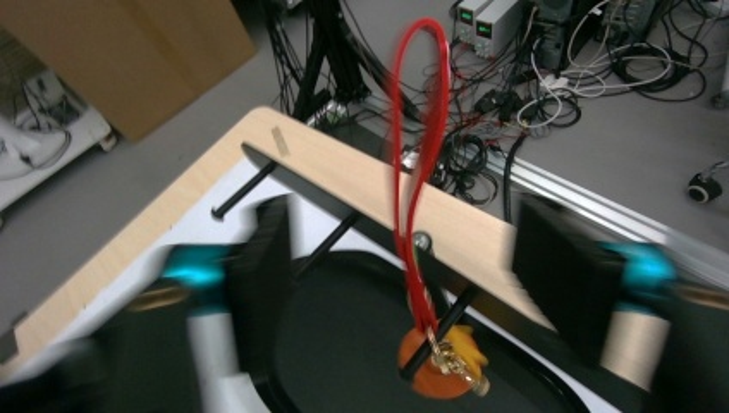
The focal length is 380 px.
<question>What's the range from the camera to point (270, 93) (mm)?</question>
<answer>1648</answer>
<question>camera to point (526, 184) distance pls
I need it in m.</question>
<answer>1.091</answer>
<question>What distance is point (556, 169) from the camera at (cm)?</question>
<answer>109.8</answer>
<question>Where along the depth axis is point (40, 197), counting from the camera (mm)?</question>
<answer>1633</answer>
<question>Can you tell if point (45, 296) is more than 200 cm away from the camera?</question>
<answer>no</answer>
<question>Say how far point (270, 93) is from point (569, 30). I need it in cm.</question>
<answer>116.9</answer>
